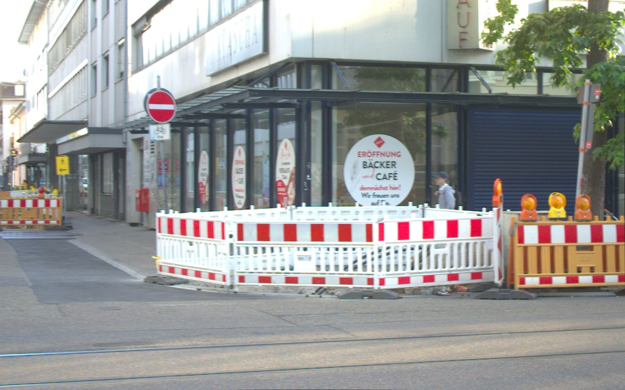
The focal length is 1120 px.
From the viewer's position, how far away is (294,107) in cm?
2053

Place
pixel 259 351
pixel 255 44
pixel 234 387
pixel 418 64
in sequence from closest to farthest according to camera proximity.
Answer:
pixel 234 387
pixel 259 351
pixel 418 64
pixel 255 44

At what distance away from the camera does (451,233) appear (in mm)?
15579

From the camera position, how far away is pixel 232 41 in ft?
79.1

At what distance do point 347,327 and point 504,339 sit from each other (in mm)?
1814

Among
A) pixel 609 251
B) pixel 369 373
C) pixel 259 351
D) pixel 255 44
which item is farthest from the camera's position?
pixel 255 44

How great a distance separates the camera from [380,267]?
18.9m

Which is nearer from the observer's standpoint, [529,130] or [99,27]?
[529,130]

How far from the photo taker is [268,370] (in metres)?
9.10

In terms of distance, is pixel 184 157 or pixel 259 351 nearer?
pixel 259 351

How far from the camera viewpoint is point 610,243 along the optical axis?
15.5 meters

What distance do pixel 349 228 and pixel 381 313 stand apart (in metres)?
2.50

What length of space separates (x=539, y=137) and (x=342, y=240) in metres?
7.62

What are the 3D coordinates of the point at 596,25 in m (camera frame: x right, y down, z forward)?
(4.35, -2.50, 16.98)

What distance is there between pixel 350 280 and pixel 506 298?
7.06 feet

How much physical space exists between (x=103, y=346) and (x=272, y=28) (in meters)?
11.7

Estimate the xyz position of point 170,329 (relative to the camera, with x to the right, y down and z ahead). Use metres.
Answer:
(-1.45, 1.43, 11.59)

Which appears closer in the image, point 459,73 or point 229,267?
point 229,267

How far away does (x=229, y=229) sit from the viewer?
16.1 meters

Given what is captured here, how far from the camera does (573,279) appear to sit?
1528 cm

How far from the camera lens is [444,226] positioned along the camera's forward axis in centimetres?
1553

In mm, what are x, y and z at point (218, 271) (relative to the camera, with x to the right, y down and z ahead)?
(-1347, 1177, 16331)

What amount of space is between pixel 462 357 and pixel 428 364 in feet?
1.31
